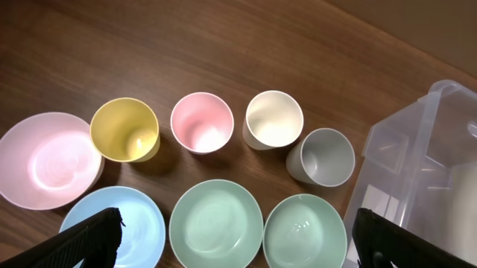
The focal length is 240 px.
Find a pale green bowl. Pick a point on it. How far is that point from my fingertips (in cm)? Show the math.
Where the fingertips would meet: at (236, 220), depth ≈ 9.5 cm
Pale green bowl: at (216, 226), depth ≈ 34.7 cm
Forward = object depth − fingertip depth = 34.7 − 9.5 = 25.2 cm
Right of the fingertips ≈ -3.2 cm
Down from the fingertips ≈ 9.8 cm
Straight-line distance = √(forward² + right² + down²) = √(25.2² + (-3.2)² + 9.8²) = 27.2 cm
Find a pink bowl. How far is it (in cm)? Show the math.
Position in the image: (50, 157)
Edges: (51, 112), (51, 208)
Size in the image = 208 − 112 = 96 px
Physical size ≈ 12.6 cm
Depth = focal length × physical size ÷ size in the image = 240 × 12.6 ÷ 96 = 31.5 cm
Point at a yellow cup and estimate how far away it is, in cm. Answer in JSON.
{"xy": [124, 125], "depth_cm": 33.7}
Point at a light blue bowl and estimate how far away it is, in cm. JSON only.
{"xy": [141, 248], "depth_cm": 32.5}
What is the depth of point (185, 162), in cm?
36.2
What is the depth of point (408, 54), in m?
0.48
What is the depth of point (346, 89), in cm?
43.9
